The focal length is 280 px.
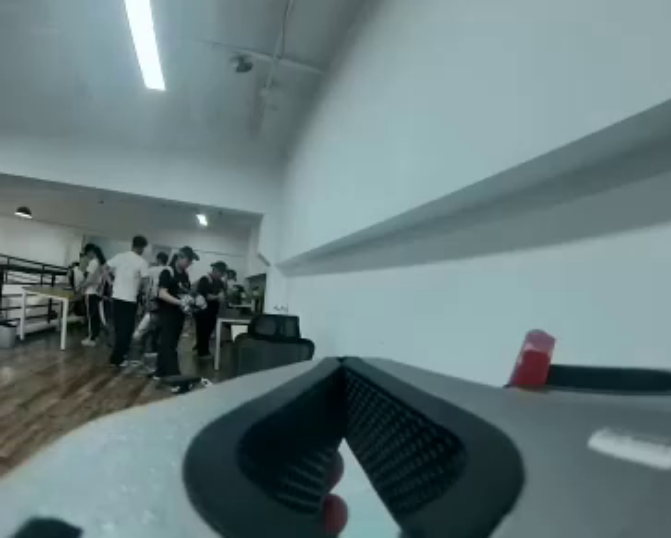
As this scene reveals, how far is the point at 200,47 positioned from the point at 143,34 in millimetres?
637

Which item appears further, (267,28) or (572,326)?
(267,28)

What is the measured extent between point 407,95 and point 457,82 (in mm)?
287

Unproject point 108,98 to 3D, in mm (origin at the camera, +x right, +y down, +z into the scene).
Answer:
(-3064, -2170, 2648)

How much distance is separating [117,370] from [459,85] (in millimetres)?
4076

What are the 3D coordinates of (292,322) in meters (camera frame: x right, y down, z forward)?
(-0.269, 0.345, 1.772)

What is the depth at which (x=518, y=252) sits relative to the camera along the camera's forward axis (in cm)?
67.8

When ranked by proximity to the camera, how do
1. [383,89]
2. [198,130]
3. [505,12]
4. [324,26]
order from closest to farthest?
1. [505,12]
2. [383,89]
3. [324,26]
4. [198,130]

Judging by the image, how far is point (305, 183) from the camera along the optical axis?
7.522 ft

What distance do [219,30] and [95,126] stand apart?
2.419 metres

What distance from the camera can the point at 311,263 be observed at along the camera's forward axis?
2.471 m

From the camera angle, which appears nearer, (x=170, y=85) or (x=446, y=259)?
(x=446, y=259)

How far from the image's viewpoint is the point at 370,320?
1425 mm

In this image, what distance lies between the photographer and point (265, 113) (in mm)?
2830

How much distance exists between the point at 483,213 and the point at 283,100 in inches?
103.42

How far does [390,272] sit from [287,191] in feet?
7.187

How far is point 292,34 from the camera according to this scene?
1743 millimetres

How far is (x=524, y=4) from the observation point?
0.428 meters

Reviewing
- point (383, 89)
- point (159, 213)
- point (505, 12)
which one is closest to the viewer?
point (505, 12)

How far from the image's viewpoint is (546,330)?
23.20 inches

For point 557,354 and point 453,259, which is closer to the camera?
point 557,354

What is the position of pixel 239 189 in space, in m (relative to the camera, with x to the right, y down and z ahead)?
(-1.271, -1.029, 3.441)

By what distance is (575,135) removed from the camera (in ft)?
1.277
